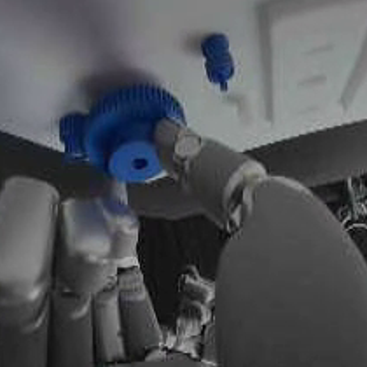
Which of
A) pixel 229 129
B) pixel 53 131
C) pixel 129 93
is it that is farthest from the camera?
pixel 229 129

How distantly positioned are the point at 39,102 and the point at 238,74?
0.12 meters

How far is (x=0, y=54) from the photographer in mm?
81

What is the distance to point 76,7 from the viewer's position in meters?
0.08

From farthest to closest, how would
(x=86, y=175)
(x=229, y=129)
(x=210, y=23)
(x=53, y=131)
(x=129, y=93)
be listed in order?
(x=86, y=175)
(x=229, y=129)
(x=53, y=131)
(x=129, y=93)
(x=210, y=23)

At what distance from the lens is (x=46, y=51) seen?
9.0 centimetres

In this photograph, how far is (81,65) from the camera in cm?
10.5

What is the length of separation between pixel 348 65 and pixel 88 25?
5.66 inches

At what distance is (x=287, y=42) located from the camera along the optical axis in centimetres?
10.4

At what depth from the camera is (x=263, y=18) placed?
9.7 centimetres

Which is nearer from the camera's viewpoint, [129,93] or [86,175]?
[129,93]

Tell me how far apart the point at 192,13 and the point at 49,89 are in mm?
81

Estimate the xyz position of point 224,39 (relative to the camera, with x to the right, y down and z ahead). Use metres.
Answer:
(0.020, -0.055, 0.105)

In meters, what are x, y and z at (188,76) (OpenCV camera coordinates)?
(0.003, -0.049, 0.131)

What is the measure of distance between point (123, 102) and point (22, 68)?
0.175ft

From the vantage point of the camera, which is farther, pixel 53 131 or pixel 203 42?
pixel 53 131

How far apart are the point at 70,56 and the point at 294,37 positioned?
0.342 feet

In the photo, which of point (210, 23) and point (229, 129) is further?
point (229, 129)

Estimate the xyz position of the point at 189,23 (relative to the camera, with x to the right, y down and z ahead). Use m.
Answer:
(0.003, -0.057, 0.097)

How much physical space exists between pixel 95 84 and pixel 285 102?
0.414 ft

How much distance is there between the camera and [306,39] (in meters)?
0.10

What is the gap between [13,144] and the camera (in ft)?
0.51

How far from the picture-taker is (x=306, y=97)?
0.15m
